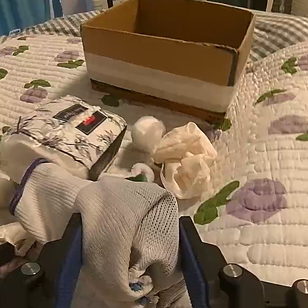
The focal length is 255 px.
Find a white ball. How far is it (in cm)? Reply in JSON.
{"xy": [148, 130], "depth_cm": 25.2}
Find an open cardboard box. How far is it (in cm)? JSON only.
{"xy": [165, 52], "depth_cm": 28.1}
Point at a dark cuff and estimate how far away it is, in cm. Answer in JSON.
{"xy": [27, 175], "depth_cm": 15.5}
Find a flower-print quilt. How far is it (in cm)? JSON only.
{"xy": [297, 167], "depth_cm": 16.8}
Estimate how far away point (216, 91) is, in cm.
28.9
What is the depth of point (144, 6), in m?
0.419
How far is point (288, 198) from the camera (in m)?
0.145
